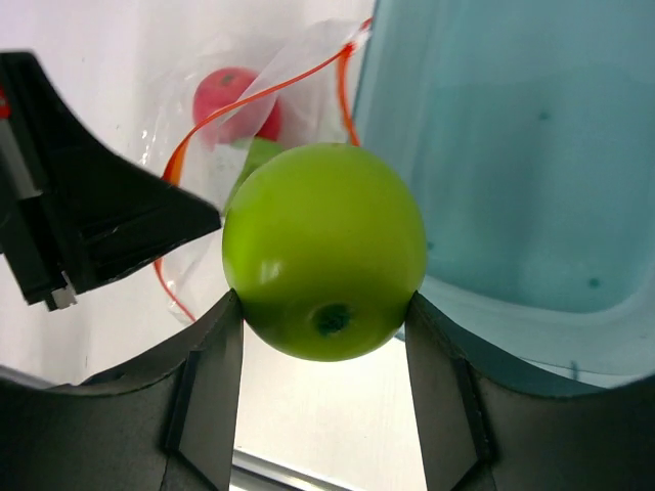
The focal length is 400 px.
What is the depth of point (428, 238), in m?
0.352
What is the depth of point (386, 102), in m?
0.358
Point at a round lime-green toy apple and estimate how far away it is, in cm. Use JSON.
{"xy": [325, 255], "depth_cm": 11.9}
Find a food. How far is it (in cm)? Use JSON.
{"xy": [223, 86], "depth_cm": 33.3}
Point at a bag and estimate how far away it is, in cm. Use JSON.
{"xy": [294, 91], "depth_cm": 39.2}
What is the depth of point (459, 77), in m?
0.335
